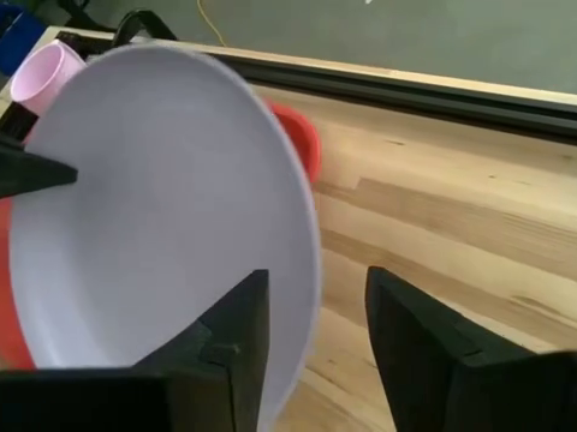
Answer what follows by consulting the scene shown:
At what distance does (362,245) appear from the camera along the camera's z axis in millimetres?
313

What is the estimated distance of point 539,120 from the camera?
0.29m

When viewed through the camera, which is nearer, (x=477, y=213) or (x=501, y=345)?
(x=501, y=345)

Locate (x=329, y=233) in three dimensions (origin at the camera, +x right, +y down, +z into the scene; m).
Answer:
(0.035, 0.015, 0.329)

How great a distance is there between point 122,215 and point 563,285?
11.51 inches

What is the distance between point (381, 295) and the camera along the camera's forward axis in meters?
0.09

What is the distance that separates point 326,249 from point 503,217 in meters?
0.13

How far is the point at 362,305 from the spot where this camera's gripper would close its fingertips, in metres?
0.20

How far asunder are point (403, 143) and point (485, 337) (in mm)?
291

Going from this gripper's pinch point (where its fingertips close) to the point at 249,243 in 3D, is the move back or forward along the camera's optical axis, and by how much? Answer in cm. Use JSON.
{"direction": "forward", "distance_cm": 9.0}

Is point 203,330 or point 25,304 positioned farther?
point 25,304

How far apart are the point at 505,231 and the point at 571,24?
1483 millimetres

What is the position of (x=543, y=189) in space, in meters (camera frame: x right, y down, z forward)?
(0.181, -0.019, 0.278)

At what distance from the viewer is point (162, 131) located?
229 millimetres

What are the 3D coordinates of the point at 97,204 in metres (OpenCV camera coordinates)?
(-0.137, -0.008, 0.275)

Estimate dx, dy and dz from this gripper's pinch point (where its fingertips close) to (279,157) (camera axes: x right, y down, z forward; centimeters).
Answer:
(-1.2, -4.6, 6.8)

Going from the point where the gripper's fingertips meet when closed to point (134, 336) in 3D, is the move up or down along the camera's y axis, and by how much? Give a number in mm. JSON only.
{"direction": "down", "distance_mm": 60}

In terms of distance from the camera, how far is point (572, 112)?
0.928 ft

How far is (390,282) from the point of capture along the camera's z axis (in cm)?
9.1

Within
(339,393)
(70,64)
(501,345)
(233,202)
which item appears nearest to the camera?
(501,345)

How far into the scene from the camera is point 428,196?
0.31 m

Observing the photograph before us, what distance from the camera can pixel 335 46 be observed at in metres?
1.76

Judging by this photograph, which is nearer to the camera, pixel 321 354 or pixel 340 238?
pixel 321 354

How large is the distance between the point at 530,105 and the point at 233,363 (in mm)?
323

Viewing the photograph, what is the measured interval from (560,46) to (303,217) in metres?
1.56

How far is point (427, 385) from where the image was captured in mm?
68

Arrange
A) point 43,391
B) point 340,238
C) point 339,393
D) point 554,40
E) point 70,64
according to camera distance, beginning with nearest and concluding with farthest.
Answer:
point 43,391, point 339,393, point 340,238, point 70,64, point 554,40
